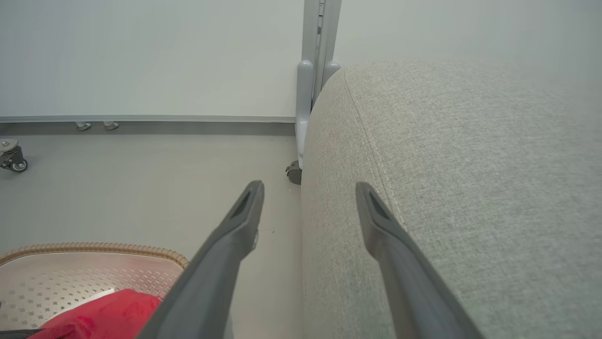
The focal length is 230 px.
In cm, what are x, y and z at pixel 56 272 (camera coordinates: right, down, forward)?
(-34.3, 14.7, 30.7)

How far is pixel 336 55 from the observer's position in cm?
55.6

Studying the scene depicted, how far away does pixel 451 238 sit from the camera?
121mm

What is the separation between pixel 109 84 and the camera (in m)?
0.567

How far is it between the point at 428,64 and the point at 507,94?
3.50 inches

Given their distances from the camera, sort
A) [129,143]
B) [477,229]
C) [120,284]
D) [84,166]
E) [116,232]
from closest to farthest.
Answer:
[477,229] → [120,284] → [116,232] → [84,166] → [129,143]

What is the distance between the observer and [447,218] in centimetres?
12.8

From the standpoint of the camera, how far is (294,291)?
40.6 cm

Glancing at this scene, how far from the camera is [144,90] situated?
0.587 meters

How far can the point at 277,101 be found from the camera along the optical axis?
0.632 m

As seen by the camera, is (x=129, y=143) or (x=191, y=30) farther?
(x=129, y=143)

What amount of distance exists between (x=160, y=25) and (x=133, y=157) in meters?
0.347

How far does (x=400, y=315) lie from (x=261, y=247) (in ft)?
1.403

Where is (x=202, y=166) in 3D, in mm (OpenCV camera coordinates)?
(-258, -4, 610)

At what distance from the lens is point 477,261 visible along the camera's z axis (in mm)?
109

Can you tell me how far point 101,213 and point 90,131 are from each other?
36.6cm

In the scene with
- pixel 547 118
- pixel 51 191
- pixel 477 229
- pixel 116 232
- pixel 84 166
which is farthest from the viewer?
pixel 84 166

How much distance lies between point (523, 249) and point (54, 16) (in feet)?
2.648

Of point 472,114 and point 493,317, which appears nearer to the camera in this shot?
point 493,317

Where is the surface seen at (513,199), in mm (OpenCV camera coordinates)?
(120, 18, 125)

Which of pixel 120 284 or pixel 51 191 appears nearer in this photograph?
pixel 120 284

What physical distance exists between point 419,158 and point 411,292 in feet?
0.401

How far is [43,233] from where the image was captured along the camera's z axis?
1.498 feet
